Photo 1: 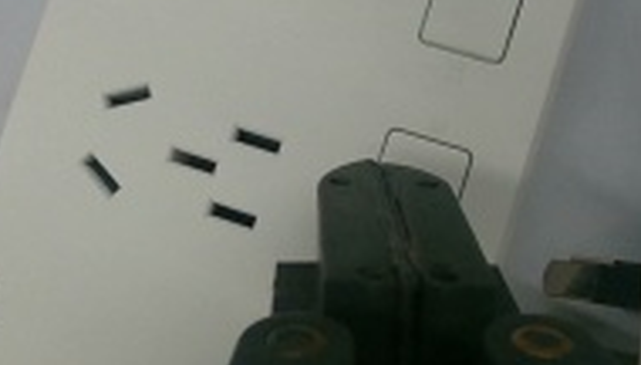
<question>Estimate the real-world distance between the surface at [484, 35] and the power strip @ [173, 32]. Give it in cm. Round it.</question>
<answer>Straight-line distance, the surface at [484, 35] to the power strip @ [173, 32]: 5 cm.</answer>
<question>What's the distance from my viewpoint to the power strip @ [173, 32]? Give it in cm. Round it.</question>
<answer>From the lens, the power strip @ [173, 32] is about 12 cm away.</answer>
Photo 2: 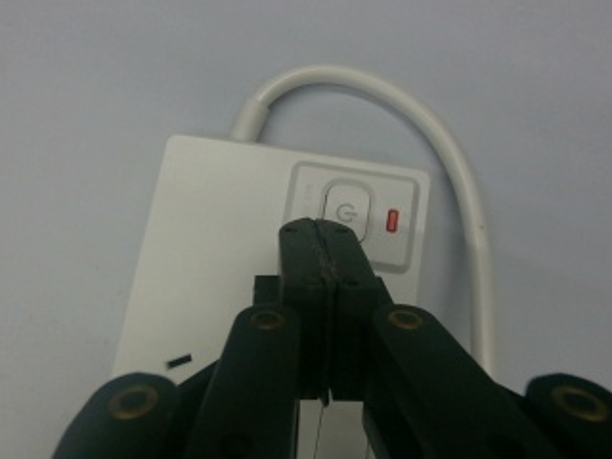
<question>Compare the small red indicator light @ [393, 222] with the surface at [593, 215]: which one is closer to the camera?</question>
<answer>Depth-wise, of the small red indicator light @ [393, 222] and the surface at [593, 215], the nearer is the small red indicator light @ [393, 222].</answer>
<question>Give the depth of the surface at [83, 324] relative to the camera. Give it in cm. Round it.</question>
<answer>The camera sees the surface at [83, 324] at a depth of 14 cm.</answer>
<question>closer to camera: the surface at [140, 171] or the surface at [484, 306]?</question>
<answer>Of the surface at [140, 171] and the surface at [484, 306], the one in front from the camera's view is the surface at [484, 306].</answer>
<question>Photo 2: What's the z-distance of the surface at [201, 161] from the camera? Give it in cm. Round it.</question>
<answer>From where the picture was taken, the surface at [201, 161] is about 13 cm away.</answer>
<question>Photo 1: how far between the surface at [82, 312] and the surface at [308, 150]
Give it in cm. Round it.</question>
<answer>The real-world distance between the surface at [82, 312] and the surface at [308, 150] is approximately 5 cm.</answer>
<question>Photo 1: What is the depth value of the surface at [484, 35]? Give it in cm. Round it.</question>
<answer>In camera coordinates, the surface at [484, 35] has a depth of 12 cm.</answer>
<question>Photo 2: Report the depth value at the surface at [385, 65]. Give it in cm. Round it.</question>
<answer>The distance from the camera to the surface at [385, 65] is 16 cm.</answer>
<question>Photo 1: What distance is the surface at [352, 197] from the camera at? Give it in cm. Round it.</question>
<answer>Seen from the camera, the surface at [352, 197] lies at a depth of 9 cm.</answer>
